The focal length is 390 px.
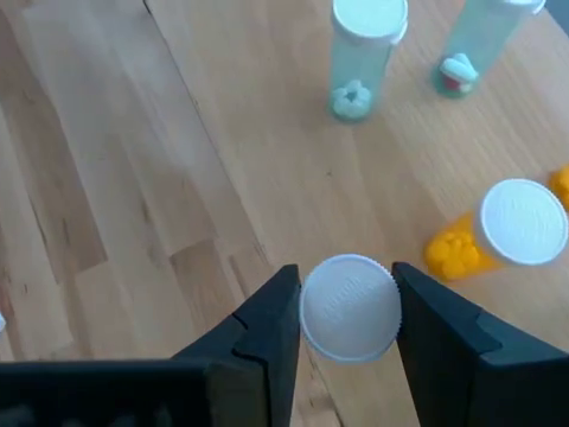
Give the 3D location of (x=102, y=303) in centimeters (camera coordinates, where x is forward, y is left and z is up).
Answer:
(31.4, 14.3, -7.1)

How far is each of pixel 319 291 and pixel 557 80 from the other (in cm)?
19.1

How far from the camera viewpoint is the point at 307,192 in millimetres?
179

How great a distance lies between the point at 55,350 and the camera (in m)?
0.30

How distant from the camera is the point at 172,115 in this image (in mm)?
360

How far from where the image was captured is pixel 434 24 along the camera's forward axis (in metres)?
0.21

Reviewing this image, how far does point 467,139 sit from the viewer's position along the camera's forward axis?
18.6 centimetres

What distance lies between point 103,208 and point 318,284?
0.29 m

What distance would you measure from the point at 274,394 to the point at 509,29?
162 mm

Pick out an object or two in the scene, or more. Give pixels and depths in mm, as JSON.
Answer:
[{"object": "shelf stand green bottles", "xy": [370, 51], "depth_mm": 133}]

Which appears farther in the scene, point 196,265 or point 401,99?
point 196,265

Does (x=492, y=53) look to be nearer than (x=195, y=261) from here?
Yes

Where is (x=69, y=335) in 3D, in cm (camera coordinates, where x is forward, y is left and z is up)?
(30.8, 16.6, -9.4)

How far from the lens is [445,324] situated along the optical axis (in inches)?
2.69

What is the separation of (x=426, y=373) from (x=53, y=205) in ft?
1.14

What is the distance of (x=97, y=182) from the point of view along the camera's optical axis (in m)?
0.34

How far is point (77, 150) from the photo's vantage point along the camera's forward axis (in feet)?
1.16
